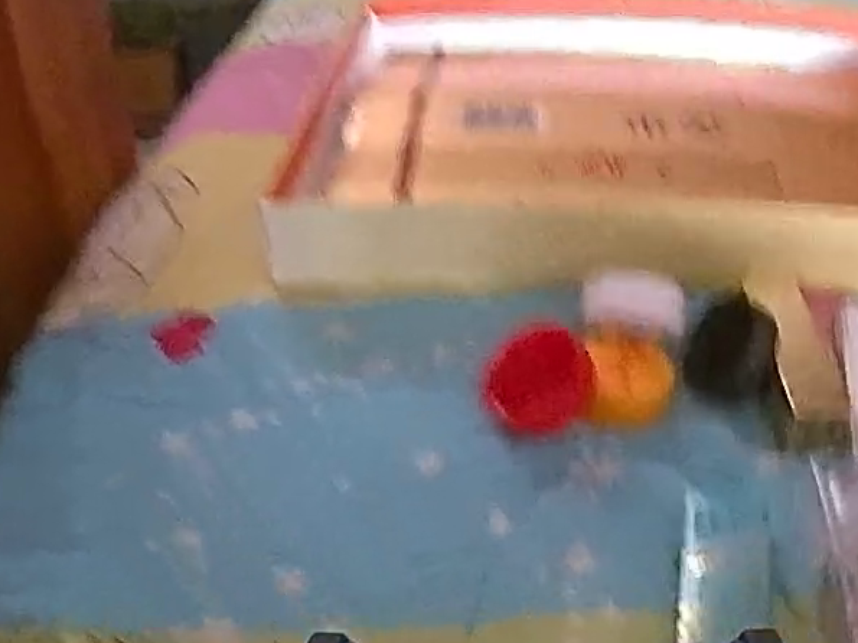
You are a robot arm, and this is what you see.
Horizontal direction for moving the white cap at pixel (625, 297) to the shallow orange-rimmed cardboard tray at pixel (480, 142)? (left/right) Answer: Left.
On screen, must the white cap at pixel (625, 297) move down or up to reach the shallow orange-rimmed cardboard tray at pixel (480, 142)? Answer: Up.
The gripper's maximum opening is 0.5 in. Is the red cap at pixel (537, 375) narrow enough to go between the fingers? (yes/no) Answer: No.
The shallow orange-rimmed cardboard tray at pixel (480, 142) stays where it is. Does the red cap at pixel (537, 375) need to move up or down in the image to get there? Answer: Up.
